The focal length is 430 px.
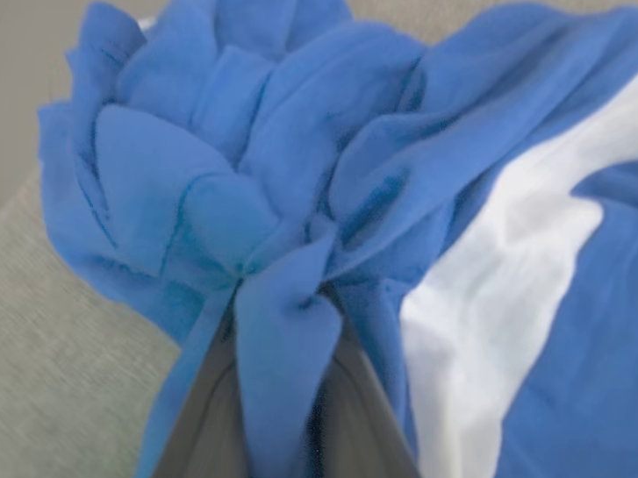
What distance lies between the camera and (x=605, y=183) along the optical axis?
0.483 feet

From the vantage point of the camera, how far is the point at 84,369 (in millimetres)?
140

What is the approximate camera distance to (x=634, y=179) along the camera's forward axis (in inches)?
5.80

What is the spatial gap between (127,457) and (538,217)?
0.478ft

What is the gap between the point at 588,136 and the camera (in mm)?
131

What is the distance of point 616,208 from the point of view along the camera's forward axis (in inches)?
5.73

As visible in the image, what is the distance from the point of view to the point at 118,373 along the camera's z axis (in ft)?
0.46

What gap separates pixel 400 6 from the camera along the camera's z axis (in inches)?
7.41

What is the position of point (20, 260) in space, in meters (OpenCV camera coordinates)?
(-0.118, 0.009, 0.156)

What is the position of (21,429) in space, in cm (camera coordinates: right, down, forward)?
(-10.2, 6.6, 13.4)

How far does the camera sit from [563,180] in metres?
0.14

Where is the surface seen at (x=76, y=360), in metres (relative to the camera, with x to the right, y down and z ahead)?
(-0.085, 0.043, 0.141)

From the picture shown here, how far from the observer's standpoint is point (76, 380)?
139mm
